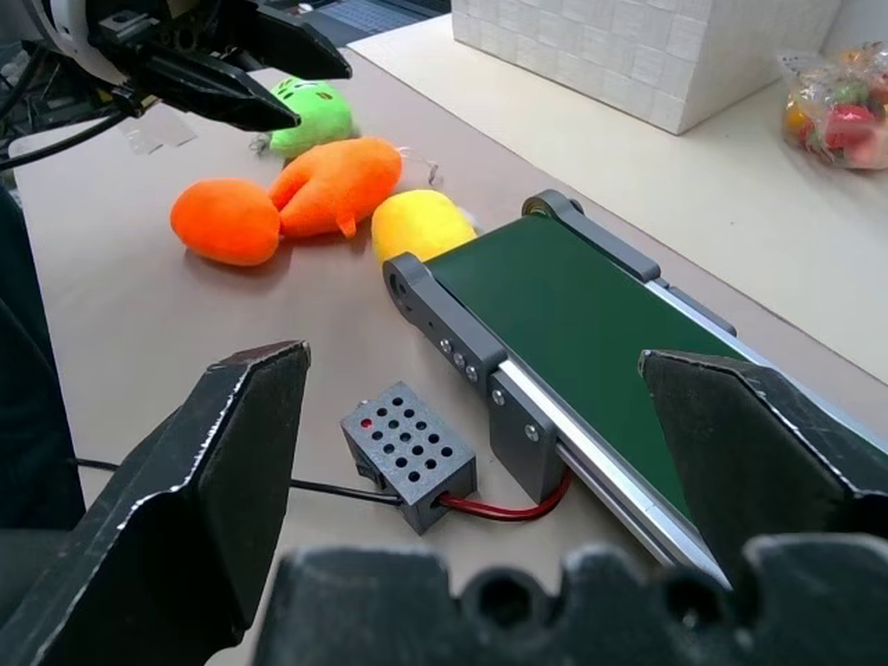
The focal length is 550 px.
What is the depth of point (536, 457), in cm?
24.2
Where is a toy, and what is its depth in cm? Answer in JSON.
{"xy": [337, 183], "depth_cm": 40.0}
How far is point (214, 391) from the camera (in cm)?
7.0
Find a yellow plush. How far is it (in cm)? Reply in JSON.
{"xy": [421, 222], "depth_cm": 35.7}
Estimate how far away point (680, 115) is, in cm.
48.5
